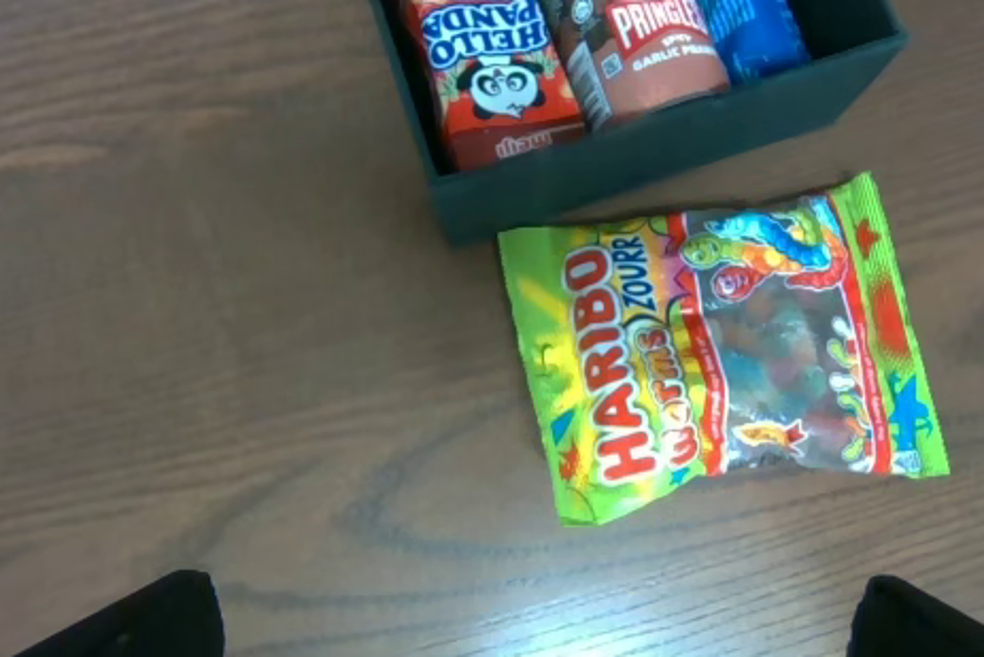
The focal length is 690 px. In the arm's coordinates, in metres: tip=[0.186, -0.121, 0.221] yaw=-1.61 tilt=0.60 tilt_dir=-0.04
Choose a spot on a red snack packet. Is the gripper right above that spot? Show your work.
Red snack packet: at (509, 109)
Going straight down, the gripper lands at: (526, 508)
Error right in the picture ≈ -0.010 m
Error up in the picture ≈ 0.172 m
Picture right, in the arm's axes = (cos(yaw), sin(yaw)) = (cos(-1.61), sin(-1.61)) = (-0.039, -0.999)
Picture up, in the arm's axes = (-sin(yaw), cos(yaw)) = (0.999, -0.039)
Move = error right × picture right + error up × picture up = -0.010 × (-0.039, -0.999) + 0.172 × (0.999, -0.039) = (0.172, 0.003) m
Goal = tip + move = (0.186, -0.121) + (0.172, 0.003) = (0.358, -0.118) m
Distance to move = √(0.172² + 0.003²) = 0.172 m
Lined up (within 0.02 m)? 0.172 ≥ 0.02, so no
